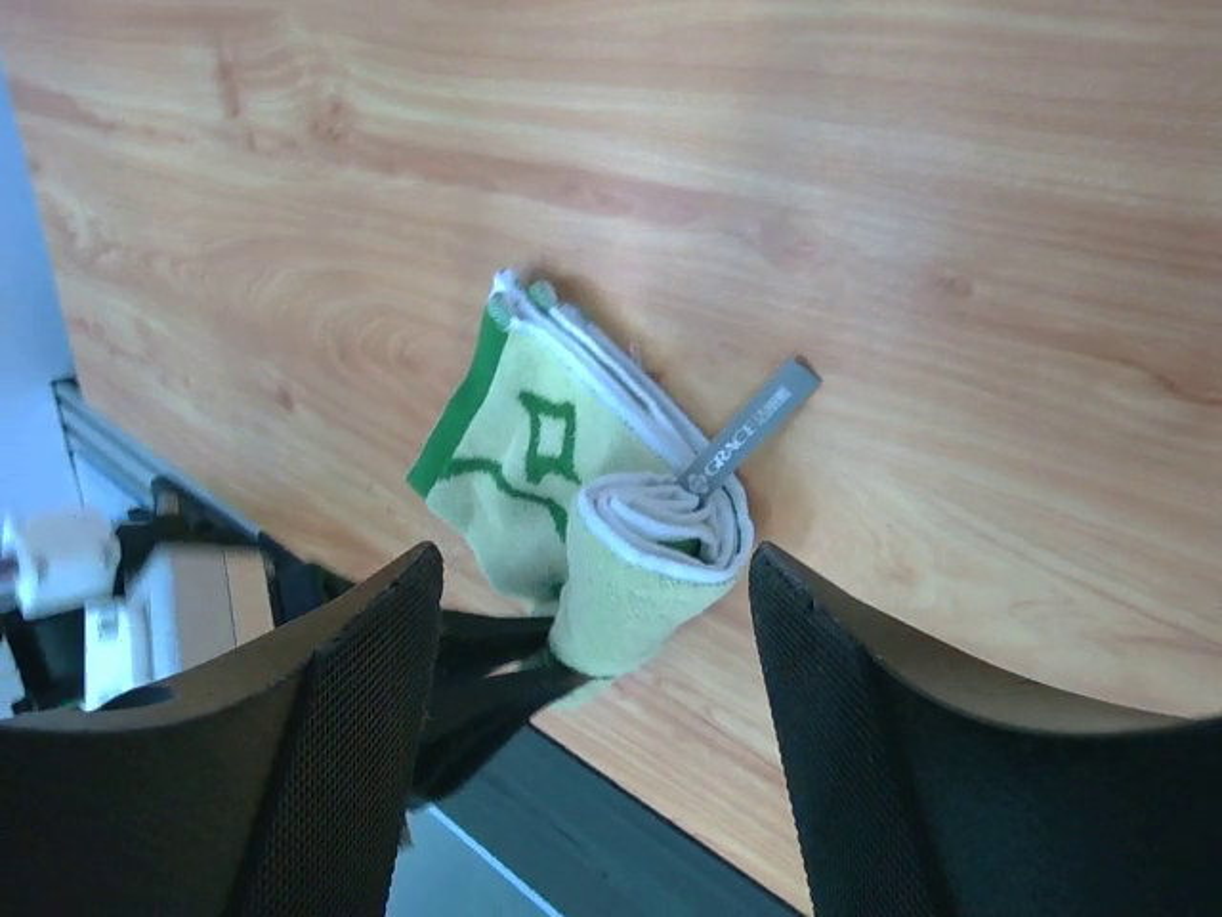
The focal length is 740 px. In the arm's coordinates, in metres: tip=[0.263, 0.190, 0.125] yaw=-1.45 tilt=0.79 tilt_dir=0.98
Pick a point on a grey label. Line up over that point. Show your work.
Grey label: pixel (795, 381)
Where the gripper would land: (816, 413)
Gap right in the picture: about -0.007 m
Gap up in the picture: about 0.010 m
Picture right, in the arm's axes = (cos(yaw), sin(yaw)) = (cos(-1.45), sin(-1.45)) = (0.121, -0.993)
Picture up, in the arm's axes = (-sin(yaw), cos(yaw)) = (0.993, 0.121)
Move = gap right * picture right + gap up * picture up = -0.007 * (0.121, -0.993) + 0.010 * (0.993, 0.121) = (0.009, 0.008) m
New position = tip + move = (0.263, 0.190) + (0.009, 0.008) = (0.272, 0.198) m
Length of the move = sqrt(0.009^2 + 0.008^2) = 0.012 m
Lined up to begin with (within 0.02 m)? 0.012 < 0.02, so yes
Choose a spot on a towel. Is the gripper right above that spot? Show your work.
Towel: pixel (554, 457)
Where the gripper would land: (816, 413)
Gap right in the picture: about -0.097 m
Gap up in the picture: about -0.035 m
Picture right, in the arm's axes = (cos(yaw), sin(yaw)) = (cos(-1.45), sin(-1.45)) = (0.121, -0.993)
Picture up, in the arm's axes = (-sin(yaw), cos(yaw)) = (0.993, 0.121)
Move = gap right * picture right + gap up * picture up = -0.097 * (0.121, -0.993) + (-0.035) * (0.993, 0.121) = (-0.046, 0.092) m
New position = tip + move = (0.263, 0.190) + (-0.046, 0.092) = (0.217, 0.282) m
Length of the move = sqrt((-0.046)^2 + 0.092^2) = 0.103 m
Lined up (within 0.02 m)? 0.103 >= 0.02, so no
